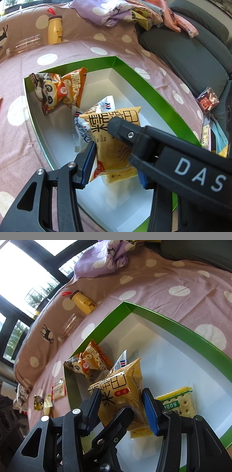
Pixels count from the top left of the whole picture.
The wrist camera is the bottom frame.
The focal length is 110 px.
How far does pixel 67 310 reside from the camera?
0.477m

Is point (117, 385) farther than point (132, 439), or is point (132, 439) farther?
point (132, 439)

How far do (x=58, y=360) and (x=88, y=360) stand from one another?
11.82 inches

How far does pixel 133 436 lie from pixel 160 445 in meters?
0.044

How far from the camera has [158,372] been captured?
0.556 feet

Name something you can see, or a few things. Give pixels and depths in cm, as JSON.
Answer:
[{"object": "cracker packet", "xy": [179, 400], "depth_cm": 11.5}, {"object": "green box", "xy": [211, 347], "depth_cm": 7.7}]

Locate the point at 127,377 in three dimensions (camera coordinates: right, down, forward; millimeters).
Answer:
(11, 21, 107)

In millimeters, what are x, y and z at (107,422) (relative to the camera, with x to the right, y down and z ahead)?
(-11, 78, 113)

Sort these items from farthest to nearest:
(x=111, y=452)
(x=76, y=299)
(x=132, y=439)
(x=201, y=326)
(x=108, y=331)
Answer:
(x=76, y=299), (x=108, y=331), (x=201, y=326), (x=132, y=439), (x=111, y=452)

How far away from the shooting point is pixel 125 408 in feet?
0.317

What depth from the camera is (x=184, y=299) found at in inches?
8.45

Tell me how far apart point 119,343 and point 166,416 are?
0.203 metres

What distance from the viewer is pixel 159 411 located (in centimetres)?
7.3

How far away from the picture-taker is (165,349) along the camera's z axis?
0.181 metres

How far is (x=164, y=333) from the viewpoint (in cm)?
16.7

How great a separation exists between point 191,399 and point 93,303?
503 mm

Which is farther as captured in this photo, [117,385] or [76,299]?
[76,299]

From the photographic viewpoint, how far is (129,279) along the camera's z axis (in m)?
0.442
